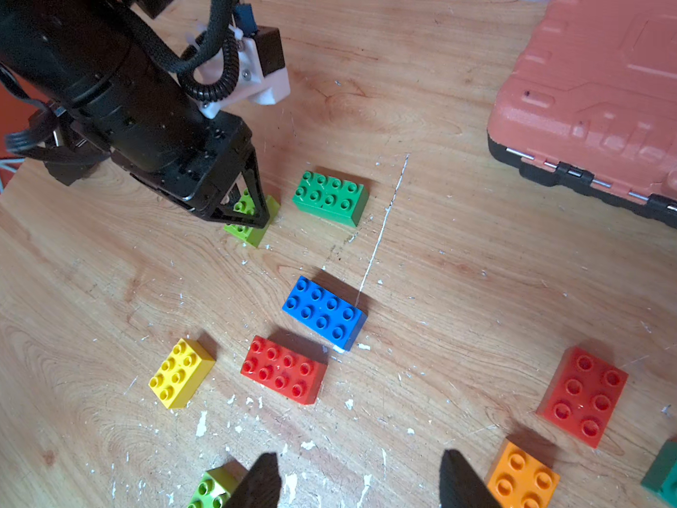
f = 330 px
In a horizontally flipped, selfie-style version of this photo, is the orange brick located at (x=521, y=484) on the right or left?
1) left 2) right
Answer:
1
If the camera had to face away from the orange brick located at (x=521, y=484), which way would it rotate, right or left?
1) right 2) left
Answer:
2
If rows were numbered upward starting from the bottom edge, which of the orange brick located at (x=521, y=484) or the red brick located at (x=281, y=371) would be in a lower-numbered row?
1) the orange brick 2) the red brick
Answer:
1
